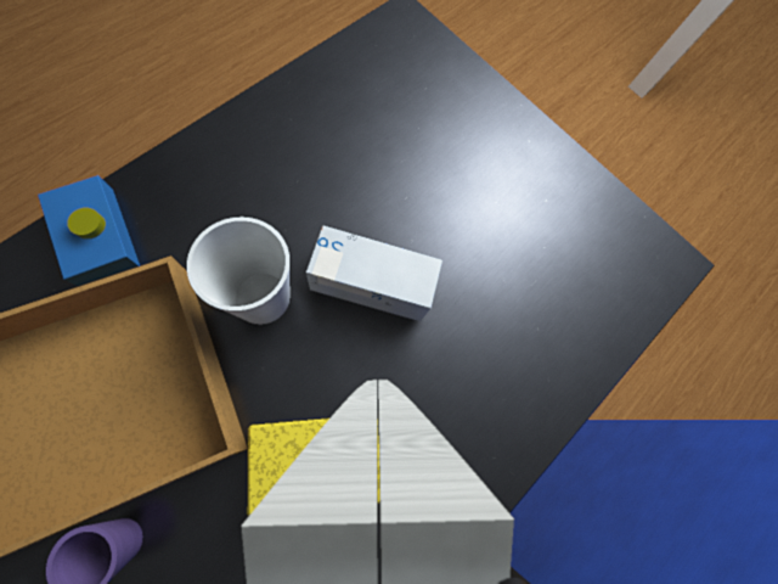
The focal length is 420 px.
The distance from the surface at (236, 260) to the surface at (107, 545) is 266 millimeters.
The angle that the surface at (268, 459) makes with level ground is 0°.
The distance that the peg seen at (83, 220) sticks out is 11 millimeters.
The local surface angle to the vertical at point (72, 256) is 90°.
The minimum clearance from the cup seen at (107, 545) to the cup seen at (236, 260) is 183 millimeters.
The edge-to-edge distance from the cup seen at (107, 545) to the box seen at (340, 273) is 251 millimeters.
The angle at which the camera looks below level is 72°.
